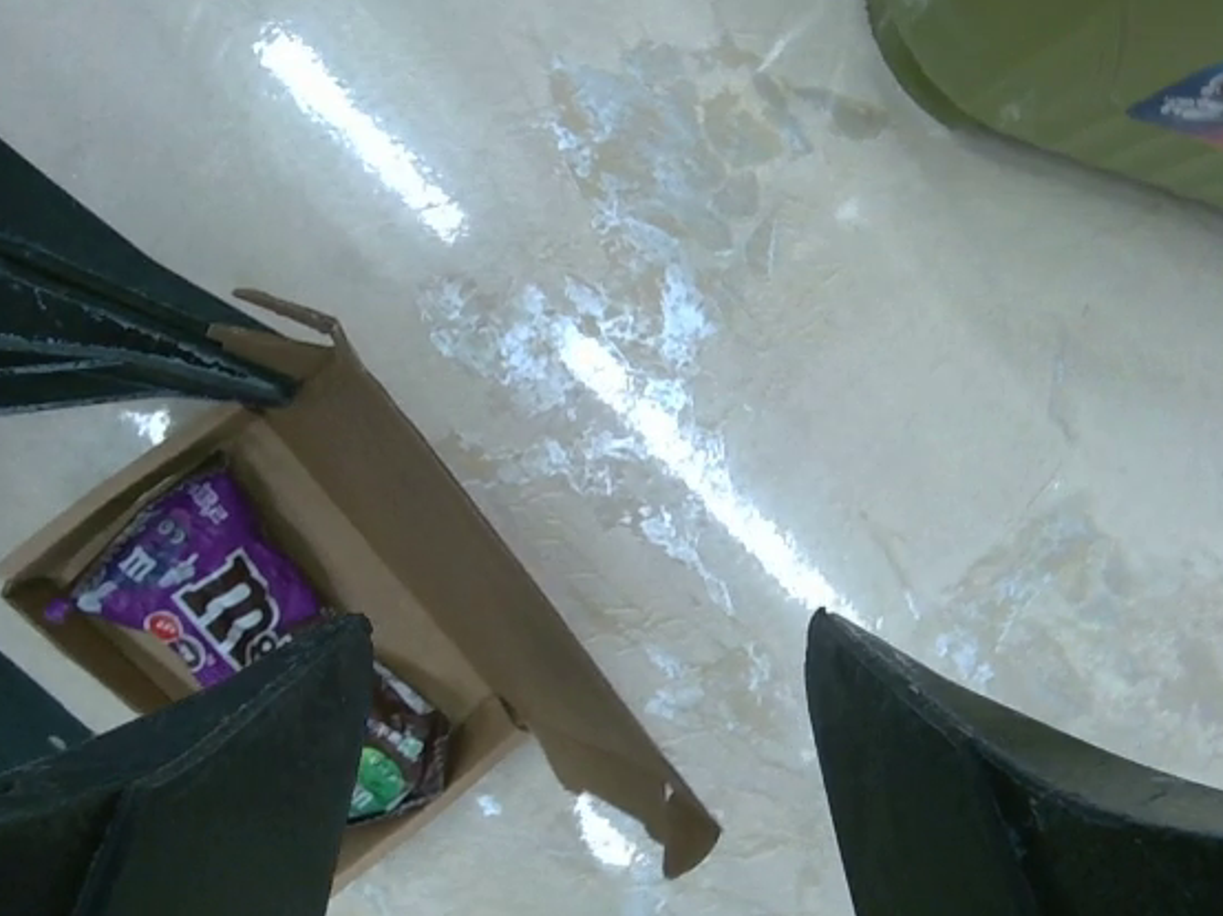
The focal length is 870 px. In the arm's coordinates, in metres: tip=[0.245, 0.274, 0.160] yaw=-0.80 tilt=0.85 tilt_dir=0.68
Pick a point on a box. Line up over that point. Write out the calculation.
Box: pixel (347, 533)
Spot straight below the gripper: (547, 564)
Offset right in the picture ≈ -0.067 m
Offset up in the picture ≈ 0.012 m
Picture right, in the arm's axes = (cos(yaw), sin(yaw)) = (cos(-0.80), sin(-0.80)) = (0.697, -0.717)
Picture up, in the arm's axes = (-sin(yaw), cos(yaw)) = (0.717, 0.697)
Move = offset right · picture right + offset up · picture up = -0.067 · (0.697, -0.717) + 0.012 · (0.717, 0.697) = (-0.038, 0.056) m
New position = tip + move = (0.245, 0.274) + (-0.038, 0.056) = (0.207, 0.330) m
Length of the move = √((-0.038)² + 0.056²) = 0.068 m
Lined up before moving (within 0.02 m)? 0.068 ≥ 0.02, so no
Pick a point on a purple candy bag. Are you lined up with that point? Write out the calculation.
Purple candy bag: pixel (190, 574)
Spot straight below the gripper: (547, 564)
Offset right in the picture ≈ -0.101 m
Offset up in the picture ≈ 0.002 m
Picture right, in the arm's axes = (cos(yaw), sin(yaw)) = (cos(-0.80), sin(-0.80)) = (0.697, -0.717)
Picture up, in the arm's axes = (-sin(yaw), cos(yaw)) = (0.717, 0.697)
Move = offset right · picture right + offset up · picture up = -0.101 · (0.697, -0.717) + 0.002 · (0.717, 0.697) = (-0.069, 0.074) m
New position = tip + move = (0.245, 0.274) + (-0.069, 0.074) = (0.176, 0.348) m
Length of the move = √((-0.069)² + 0.074²) = 0.101 m
Lined up (within 0.02 m)? 0.101 ≥ 0.02, so no
